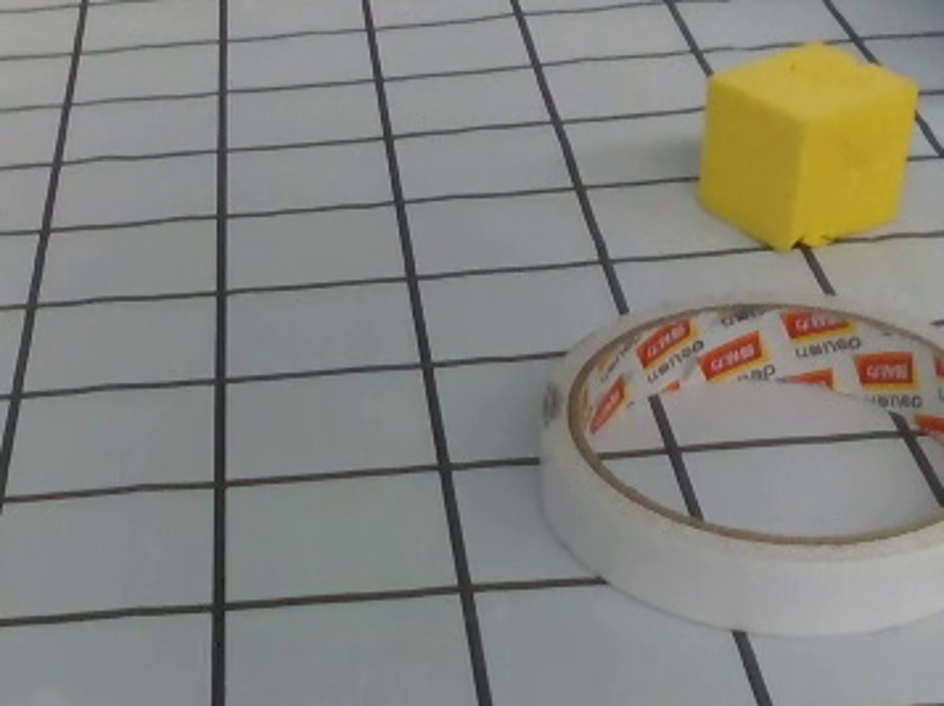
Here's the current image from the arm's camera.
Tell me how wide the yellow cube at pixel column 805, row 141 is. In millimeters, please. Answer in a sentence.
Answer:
To fit around the yellow cube at pixel column 805, row 141, the fingers should spread 51 millimeters.
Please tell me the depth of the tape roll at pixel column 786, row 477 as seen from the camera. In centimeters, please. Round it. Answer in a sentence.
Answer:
The tape roll at pixel column 786, row 477 has a depth from the camera of 36 centimeters.
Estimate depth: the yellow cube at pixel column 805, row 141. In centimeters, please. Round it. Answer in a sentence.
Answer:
From the lens, the yellow cube at pixel column 805, row 141 is about 41 centimeters away.
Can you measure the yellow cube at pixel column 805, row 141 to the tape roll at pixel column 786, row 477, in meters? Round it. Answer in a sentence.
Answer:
In the real scene, the yellow cube at pixel column 805, row 141 and the tape roll at pixel column 786, row 477 are separated by 0.10 meters, point to point.
